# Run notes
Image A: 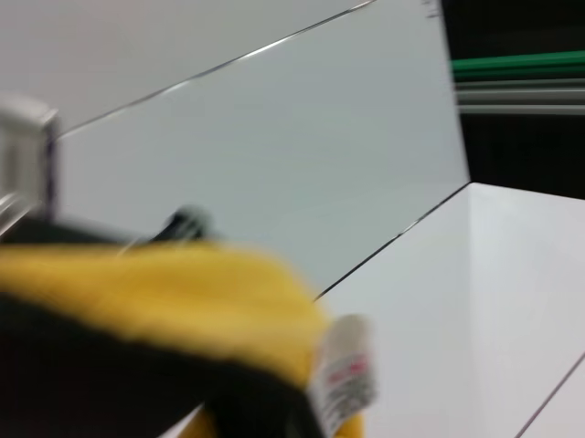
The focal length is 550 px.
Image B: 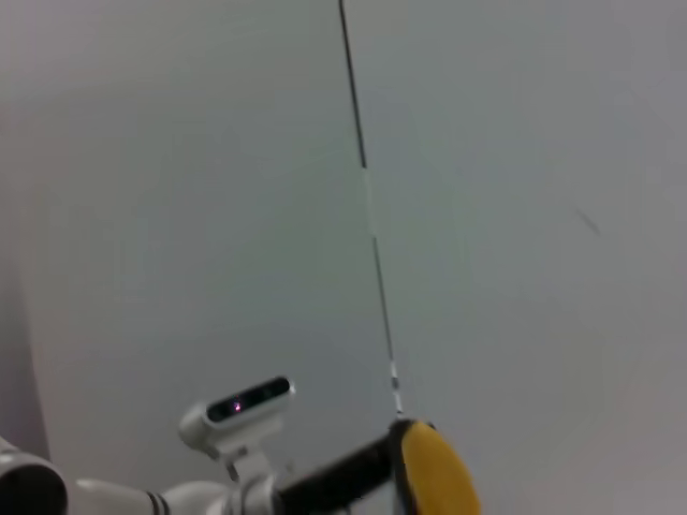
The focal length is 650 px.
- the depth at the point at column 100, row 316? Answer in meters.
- About 0.73 m.
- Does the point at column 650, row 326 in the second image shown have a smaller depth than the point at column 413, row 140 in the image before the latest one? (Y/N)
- Y.
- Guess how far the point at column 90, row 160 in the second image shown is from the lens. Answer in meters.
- About 0.71 m.
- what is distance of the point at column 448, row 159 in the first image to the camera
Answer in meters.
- About 1.07 m.
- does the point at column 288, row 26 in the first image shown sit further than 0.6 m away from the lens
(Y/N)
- Y.
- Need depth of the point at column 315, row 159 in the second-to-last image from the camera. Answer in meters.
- About 0.88 m.
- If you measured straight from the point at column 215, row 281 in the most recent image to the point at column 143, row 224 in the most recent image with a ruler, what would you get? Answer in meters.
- About 0.10 m.
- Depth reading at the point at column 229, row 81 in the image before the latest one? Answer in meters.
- About 0.76 m.
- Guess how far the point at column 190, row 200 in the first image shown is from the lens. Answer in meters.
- About 0.77 m.
